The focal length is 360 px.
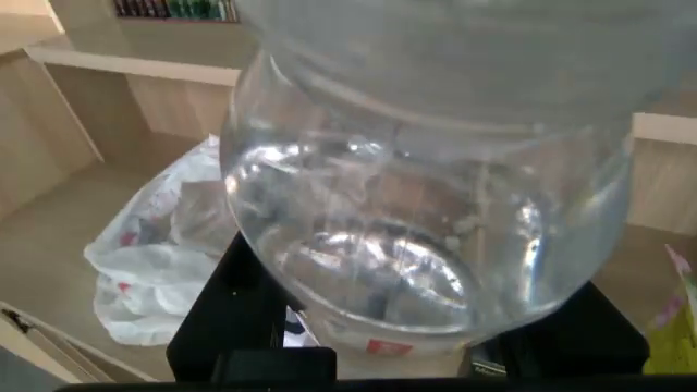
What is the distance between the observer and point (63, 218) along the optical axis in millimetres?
685

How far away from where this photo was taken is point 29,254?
2.029 ft

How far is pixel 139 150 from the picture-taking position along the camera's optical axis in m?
0.861

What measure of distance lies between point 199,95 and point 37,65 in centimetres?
29.5

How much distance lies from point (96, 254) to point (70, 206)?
10.44 inches

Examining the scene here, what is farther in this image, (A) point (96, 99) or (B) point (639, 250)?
(A) point (96, 99)

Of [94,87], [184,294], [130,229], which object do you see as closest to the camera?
[184,294]

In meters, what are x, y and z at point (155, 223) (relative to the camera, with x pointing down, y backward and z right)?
(0.049, -0.590, -0.320)

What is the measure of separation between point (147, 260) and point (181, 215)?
0.140 metres

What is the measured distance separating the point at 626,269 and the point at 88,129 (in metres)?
1.080

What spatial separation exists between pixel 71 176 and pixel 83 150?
0.064 m

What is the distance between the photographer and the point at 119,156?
84.4 cm

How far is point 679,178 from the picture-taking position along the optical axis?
20.54 inches

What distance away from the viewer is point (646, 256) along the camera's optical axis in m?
0.558

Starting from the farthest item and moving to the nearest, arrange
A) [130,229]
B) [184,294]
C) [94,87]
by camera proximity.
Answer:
[94,87]
[130,229]
[184,294]

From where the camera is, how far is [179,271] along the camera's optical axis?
468mm

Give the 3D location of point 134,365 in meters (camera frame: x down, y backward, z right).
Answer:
(0.224, -0.459, -0.278)

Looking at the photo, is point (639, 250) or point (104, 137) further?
point (104, 137)

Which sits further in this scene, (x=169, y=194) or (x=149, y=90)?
(x=149, y=90)

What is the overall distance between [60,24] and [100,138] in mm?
240

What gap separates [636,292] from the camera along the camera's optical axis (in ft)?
1.703

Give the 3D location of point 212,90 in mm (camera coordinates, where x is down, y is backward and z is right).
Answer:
(-214, -731, -277)

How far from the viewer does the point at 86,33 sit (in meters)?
0.756
